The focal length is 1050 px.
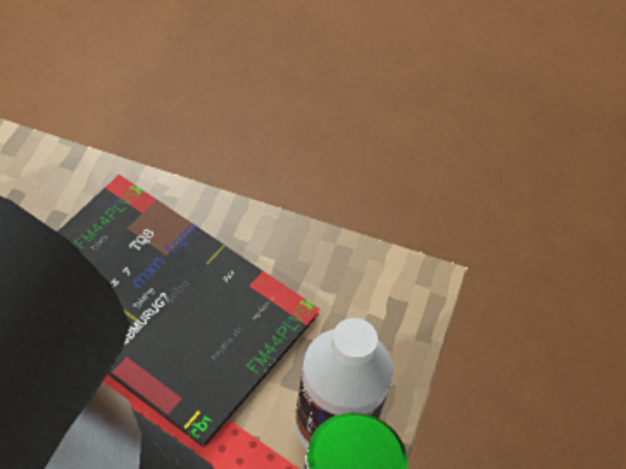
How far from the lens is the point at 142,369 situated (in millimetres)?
830

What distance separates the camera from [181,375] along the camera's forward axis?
2.726ft

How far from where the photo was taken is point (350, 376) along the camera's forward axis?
0.720 metres

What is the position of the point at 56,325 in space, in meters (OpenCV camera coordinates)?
(-0.075, 0.026, 0.299)

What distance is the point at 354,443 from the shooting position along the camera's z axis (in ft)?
2.263

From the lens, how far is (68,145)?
96.4 centimetres

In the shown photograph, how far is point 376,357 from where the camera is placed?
729 millimetres

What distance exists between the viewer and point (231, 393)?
82.5cm

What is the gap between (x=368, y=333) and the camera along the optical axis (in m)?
0.714

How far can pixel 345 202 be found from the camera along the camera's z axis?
1972 millimetres
